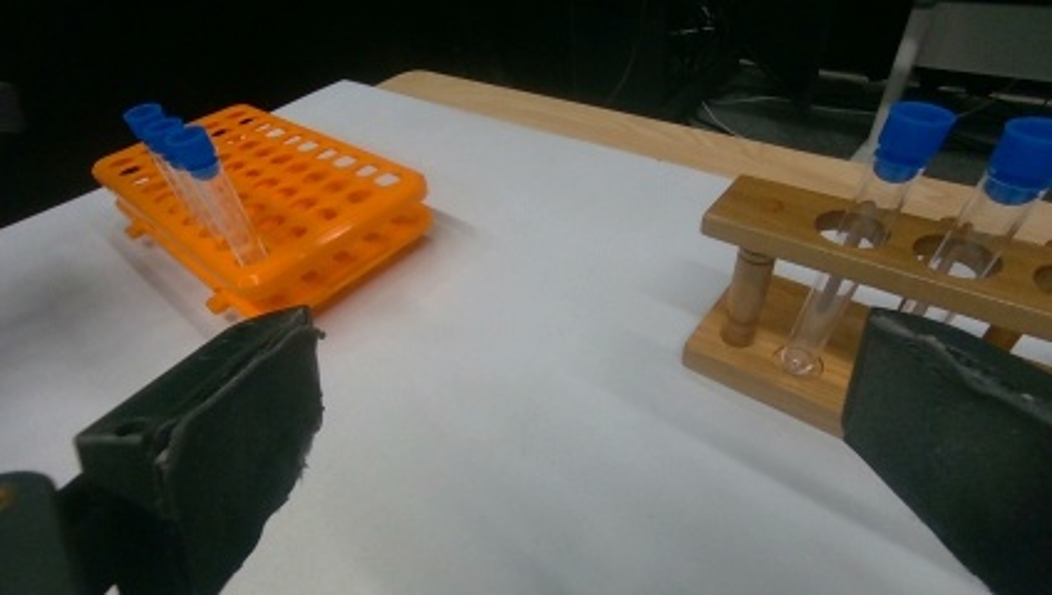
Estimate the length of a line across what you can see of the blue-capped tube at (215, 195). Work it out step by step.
Actual span ≈ 6.9 cm
Opposite edges: (182, 128), (250, 264)
Apparent span = √((250 − 182)² + (264 − 128)²) = 152 px
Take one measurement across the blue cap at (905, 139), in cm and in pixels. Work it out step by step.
Actual span ≈ 1.5 cm
Opposite edges: (882, 130), (934, 152)
Apparent span = √((934 − 882)² + (152 − 130)²) = 56 px
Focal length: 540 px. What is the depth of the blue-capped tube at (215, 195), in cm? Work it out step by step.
Depth = focal length × actual span / apparent span = 540 × 6.9 / 152 = 24.5 cm
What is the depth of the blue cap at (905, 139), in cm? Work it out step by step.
Depth = focal length × actual span / apparent span = 540 × 1.5 / 56 = 14.5 cm
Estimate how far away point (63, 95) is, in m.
0.819
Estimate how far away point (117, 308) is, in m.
0.336
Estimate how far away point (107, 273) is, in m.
0.368
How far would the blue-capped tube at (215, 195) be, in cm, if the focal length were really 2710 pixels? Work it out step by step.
Depth = focal length × actual span / apparent span = 2710 × 6.9 / 152 = 123.0 cm
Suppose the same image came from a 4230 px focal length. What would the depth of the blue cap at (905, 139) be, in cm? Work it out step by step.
Depth = focal length × actual span / apparent span = 4230 × 1.5 / 56 = 113.3 cm
